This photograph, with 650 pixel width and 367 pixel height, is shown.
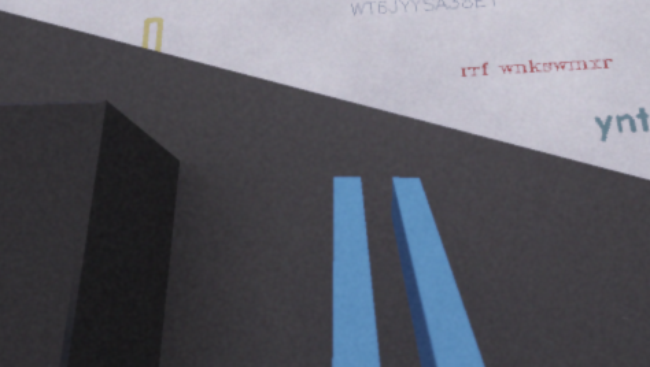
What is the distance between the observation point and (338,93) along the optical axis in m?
0.21

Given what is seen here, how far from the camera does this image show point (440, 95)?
0.681ft

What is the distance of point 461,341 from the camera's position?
8.8 cm

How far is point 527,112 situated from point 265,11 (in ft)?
0.34

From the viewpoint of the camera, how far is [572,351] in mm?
183

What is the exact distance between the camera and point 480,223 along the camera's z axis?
195 millimetres

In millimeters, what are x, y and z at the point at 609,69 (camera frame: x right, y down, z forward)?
(99, -40, 203)

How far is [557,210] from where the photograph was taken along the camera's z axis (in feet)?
0.63

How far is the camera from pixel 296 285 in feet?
0.65

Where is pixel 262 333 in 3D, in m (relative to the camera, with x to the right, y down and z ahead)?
(-0.020, 0.047, 0.194)

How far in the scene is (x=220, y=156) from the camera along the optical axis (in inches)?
8.28

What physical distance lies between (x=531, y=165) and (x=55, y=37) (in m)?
0.18
